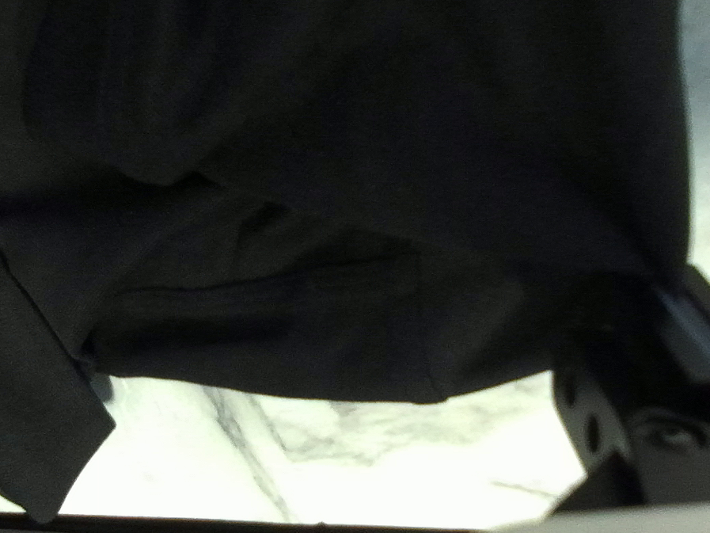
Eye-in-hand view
(1) What's the depth to pixel (202, 394), in inches? Reply in plain English.
Solution: The camera is 10.4 in from pixel (202, 394).
(2) Identify the one closer to the camera: pixel (18, 512) or pixel (71, 464). Reply in plain English.
Solution: Going with pixel (71, 464).
(3) Depth order question: does pixel (707, 123) come after pixel (32, 326) going away from the camera? Answer yes or no.
Solution: no
